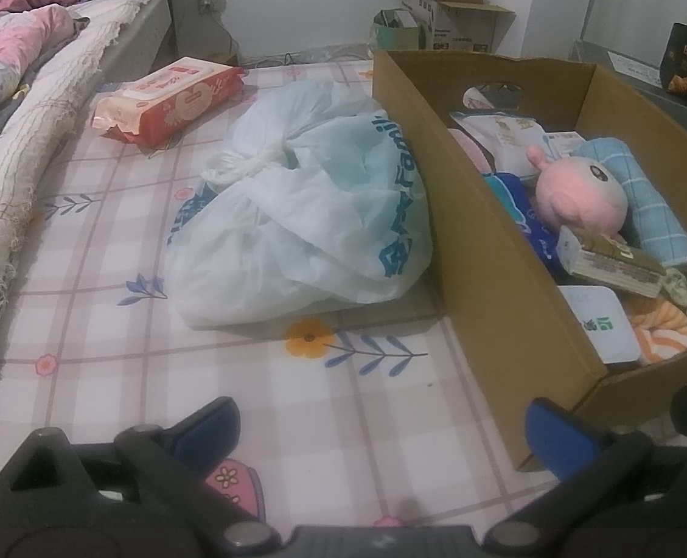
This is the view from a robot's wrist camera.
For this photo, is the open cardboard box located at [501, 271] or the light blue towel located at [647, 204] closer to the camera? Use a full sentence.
Depth-wise, of the open cardboard box located at [501, 271] and the light blue towel located at [647, 204], the nearer is the open cardboard box.
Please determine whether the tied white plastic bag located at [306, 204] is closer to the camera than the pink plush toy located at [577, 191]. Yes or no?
Yes
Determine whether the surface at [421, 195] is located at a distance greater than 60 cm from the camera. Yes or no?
No
